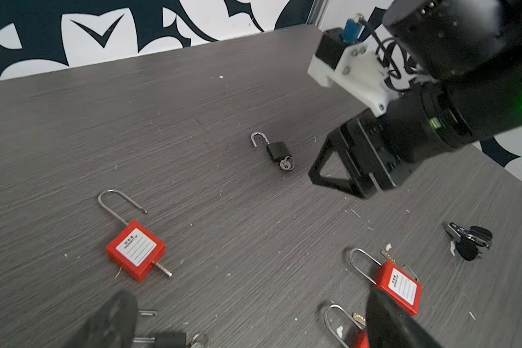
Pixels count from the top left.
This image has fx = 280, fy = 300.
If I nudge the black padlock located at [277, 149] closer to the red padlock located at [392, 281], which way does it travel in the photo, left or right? Right.
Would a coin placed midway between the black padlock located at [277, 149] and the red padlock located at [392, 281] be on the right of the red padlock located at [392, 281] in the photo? No.
